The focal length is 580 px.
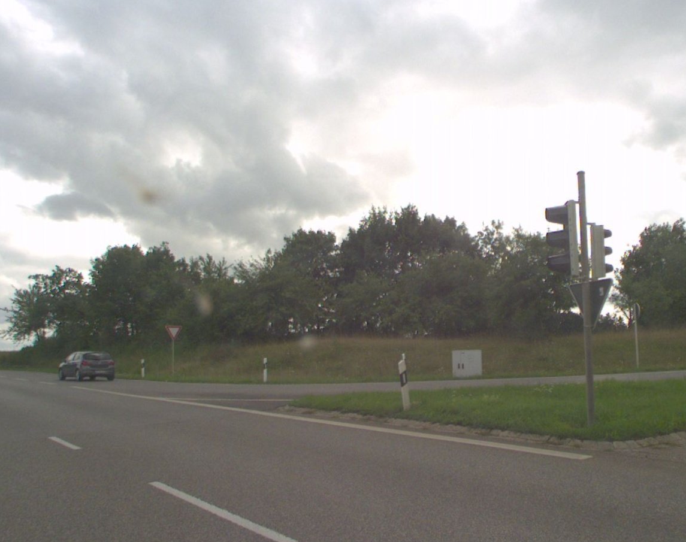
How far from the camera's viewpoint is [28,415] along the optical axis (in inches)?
569

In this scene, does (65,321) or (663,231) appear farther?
(65,321)

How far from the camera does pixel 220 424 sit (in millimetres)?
11149

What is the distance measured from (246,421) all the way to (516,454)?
20.0ft

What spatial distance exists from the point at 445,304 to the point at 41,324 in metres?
45.4

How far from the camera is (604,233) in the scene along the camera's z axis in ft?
28.6

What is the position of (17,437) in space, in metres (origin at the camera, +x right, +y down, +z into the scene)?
(-5.67, 2.92, 10.63)

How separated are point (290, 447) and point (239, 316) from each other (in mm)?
30496

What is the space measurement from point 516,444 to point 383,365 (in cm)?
2076

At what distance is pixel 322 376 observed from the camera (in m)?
27.7

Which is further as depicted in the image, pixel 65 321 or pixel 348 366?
pixel 65 321

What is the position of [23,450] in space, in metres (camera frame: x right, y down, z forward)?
(-4.87, 2.76, 9.28)

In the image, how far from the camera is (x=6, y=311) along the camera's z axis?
6473 centimetres

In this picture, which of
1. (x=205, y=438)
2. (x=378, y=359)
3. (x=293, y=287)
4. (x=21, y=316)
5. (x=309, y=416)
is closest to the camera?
(x=205, y=438)

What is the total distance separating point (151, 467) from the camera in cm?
739

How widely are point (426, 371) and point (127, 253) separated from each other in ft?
118

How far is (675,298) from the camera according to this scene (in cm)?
3882

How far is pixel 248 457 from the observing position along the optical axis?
768 centimetres

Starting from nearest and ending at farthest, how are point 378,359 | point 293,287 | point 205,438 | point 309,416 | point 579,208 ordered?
1. point 579,208
2. point 205,438
3. point 309,416
4. point 378,359
5. point 293,287

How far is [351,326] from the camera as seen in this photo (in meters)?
52.1

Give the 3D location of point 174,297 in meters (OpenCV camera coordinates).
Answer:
(-14.43, 2.48, 52.46)

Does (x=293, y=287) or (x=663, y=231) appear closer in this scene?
(x=293, y=287)

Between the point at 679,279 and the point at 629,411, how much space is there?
123 ft
